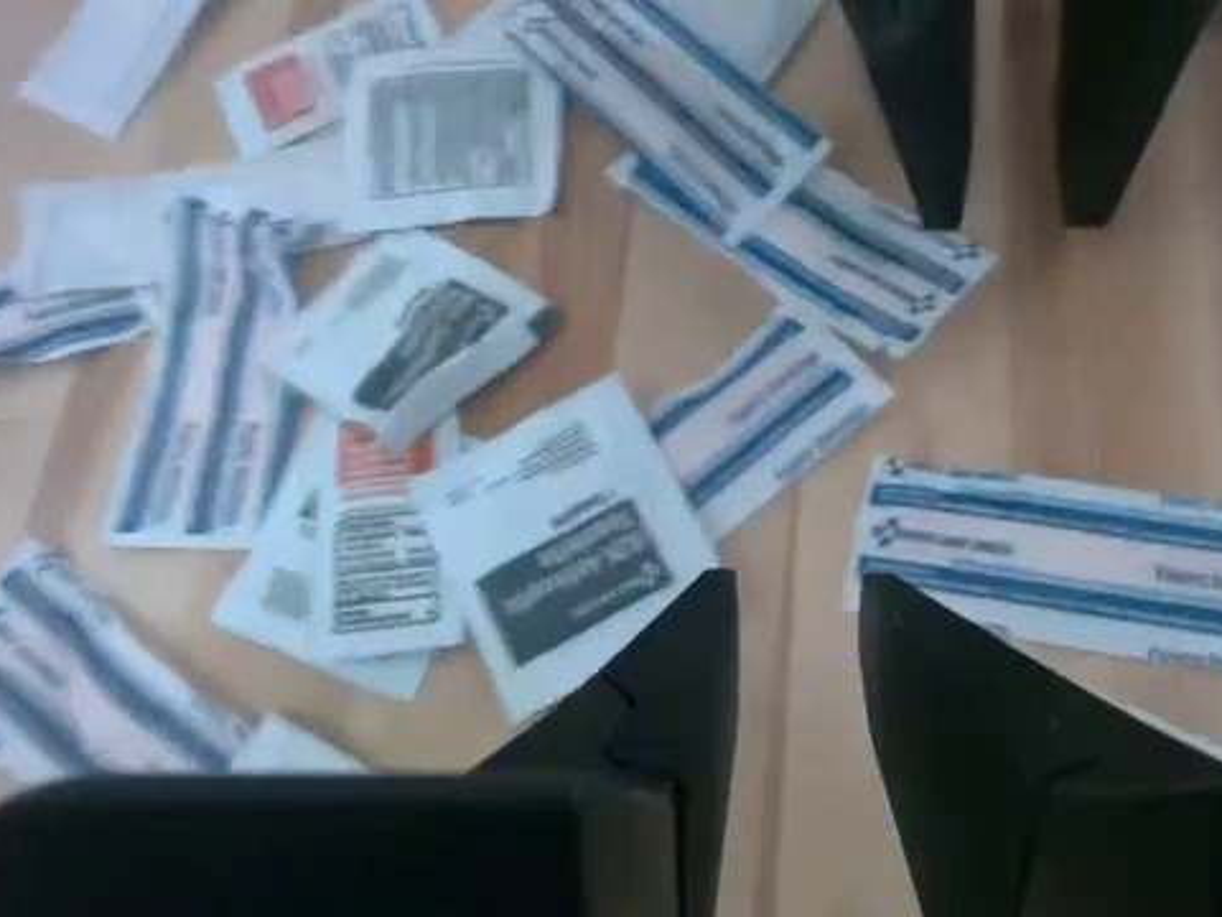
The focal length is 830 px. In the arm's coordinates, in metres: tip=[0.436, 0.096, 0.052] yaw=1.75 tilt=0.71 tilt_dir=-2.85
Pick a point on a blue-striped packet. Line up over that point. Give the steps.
Blue-striped packet: at (1136, 574)
Where the gripper would land: (803, 657)
Error right in the picture ~ 0.068 m
Error up in the picture ~ 0.014 m
Picture right, in the arm's axes = (cos(yaw), sin(yaw)) = (cos(1.75), sin(1.75)) = (-0.178, 0.984)
Picture up, in the arm's axes = (-sin(yaw), cos(yaw)) = (-0.984, -0.178)
Move = error right * picture right + error up * picture up = 0.068 * (-0.178, 0.984) + 0.014 * (-0.984, -0.178) = (-0.026, 0.064) m
Goal = tip + move = (0.436, 0.096) + (-0.026, 0.064) = (0.410, 0.160) m
Length of the move = sqrt((-0.026)**2 + 0.064**2) = 0.069 m
Lined up before moving (within 0.02 m)? 0.069 >= 0.02, so no
